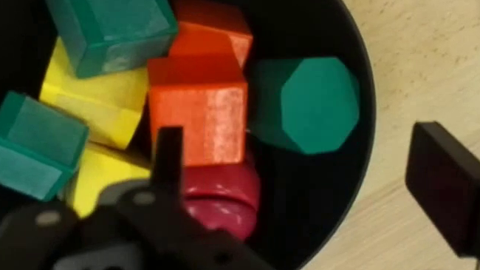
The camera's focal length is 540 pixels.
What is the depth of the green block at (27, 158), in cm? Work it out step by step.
Real size ≈ 3.4 cm
Opposite edges: (13, 190), (50, 108)
Size in pixels = √((50 - 13)² + (190 - 108)²) = 90 px
Depth = focal length × real size / size in pixels = 540 × 3.4 / 90 = 20.4 cm
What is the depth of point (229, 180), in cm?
23.2
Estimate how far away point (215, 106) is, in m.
0.209
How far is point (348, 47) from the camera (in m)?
0.215
